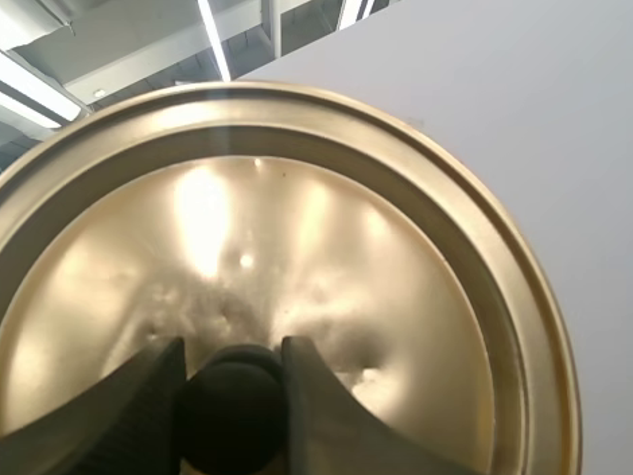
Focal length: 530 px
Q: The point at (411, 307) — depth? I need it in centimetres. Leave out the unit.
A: 14.2
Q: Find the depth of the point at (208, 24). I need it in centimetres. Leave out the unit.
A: 254.9
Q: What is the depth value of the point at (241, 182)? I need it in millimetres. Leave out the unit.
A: 145
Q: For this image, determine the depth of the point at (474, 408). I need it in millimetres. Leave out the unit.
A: 141
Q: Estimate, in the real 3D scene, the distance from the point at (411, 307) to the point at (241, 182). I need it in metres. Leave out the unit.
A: 0.058
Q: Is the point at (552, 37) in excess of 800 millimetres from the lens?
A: No
